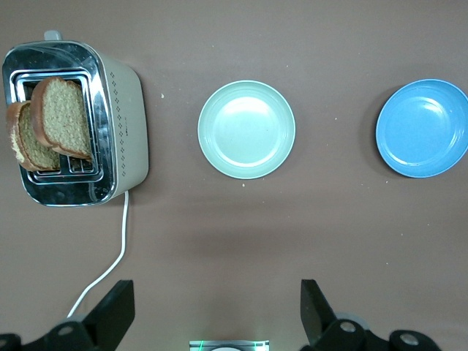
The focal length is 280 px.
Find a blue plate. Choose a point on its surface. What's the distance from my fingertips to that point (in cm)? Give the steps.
Where the fingertips would meet: pixel (218, 285), depth ≈ 16.4 cm
Blue plate: pixel (423, 128), depth ≈ 58.3 cm
Forward = object depth - fingertip depth = 58.3 - 16.4 = 41.9 cm
Right of the fingertips ≈ 39.7 cm
Down from the fingertips ≈ -16.6 cm
Straight-line distance = √(forward² + right² + down²) = √(41.9² + 39.7² + (-16.6)²) = 60.1 cm
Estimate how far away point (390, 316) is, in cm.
67.0
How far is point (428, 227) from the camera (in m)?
0.63
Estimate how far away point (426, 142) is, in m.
0.59
